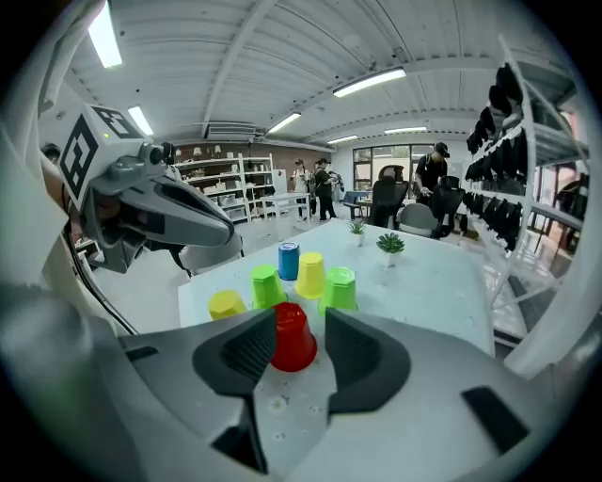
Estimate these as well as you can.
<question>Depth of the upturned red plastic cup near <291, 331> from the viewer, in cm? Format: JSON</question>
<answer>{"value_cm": 13.1}</answer>
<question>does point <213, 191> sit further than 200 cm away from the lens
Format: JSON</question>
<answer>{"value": true}</answer>
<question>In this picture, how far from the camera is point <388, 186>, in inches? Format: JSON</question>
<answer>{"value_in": 46.0}</answer>
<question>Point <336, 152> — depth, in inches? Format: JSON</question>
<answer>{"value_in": 207.9}</answer>
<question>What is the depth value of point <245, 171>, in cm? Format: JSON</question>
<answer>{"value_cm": 377.1}</answer>
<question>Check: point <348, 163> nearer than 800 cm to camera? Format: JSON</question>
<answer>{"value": true}</answer>
